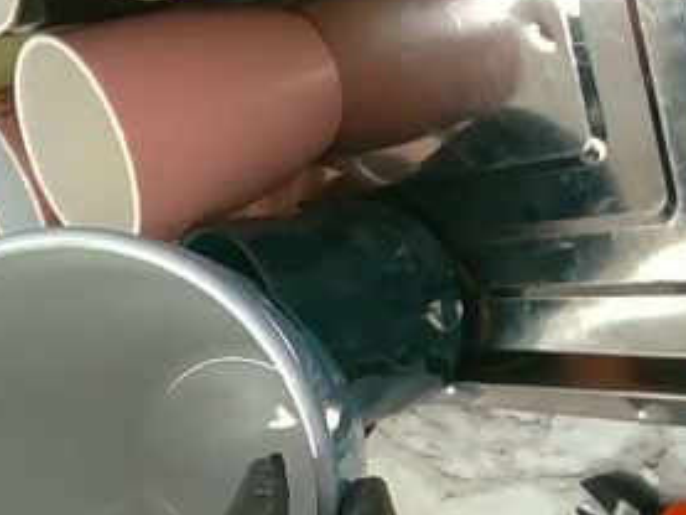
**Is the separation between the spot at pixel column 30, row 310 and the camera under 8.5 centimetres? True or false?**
false

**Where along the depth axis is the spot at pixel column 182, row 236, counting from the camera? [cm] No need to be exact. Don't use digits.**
thirty-six centimetres

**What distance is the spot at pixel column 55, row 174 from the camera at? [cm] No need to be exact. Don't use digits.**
thirty-eight centimetres

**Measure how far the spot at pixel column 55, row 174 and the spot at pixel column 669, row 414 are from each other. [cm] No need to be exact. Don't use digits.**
twenty-four centimetres

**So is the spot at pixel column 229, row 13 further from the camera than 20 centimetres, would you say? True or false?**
true

